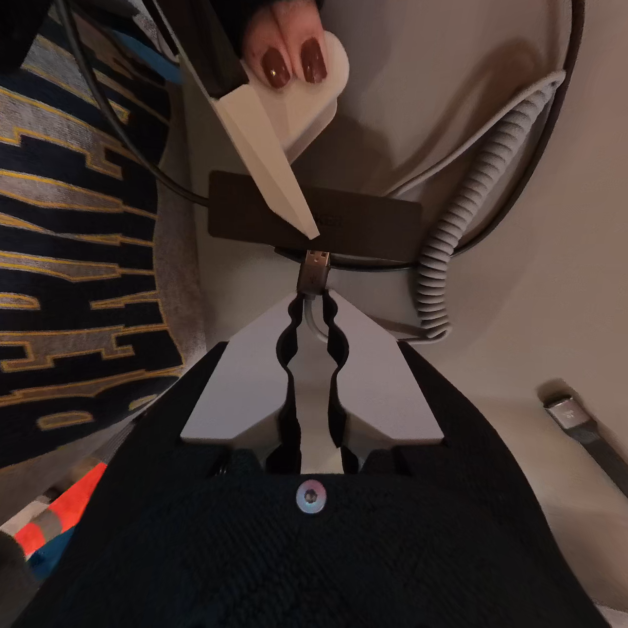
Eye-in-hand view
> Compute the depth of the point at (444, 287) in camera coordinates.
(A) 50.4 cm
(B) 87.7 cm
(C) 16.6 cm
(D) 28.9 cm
C
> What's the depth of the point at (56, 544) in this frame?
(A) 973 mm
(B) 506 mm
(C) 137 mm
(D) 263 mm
A
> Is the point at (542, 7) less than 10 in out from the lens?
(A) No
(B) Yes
B
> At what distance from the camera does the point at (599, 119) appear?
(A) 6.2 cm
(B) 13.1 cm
B
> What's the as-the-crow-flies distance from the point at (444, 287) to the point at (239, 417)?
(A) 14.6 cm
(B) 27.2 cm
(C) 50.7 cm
A
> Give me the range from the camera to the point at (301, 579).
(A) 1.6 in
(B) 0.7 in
A
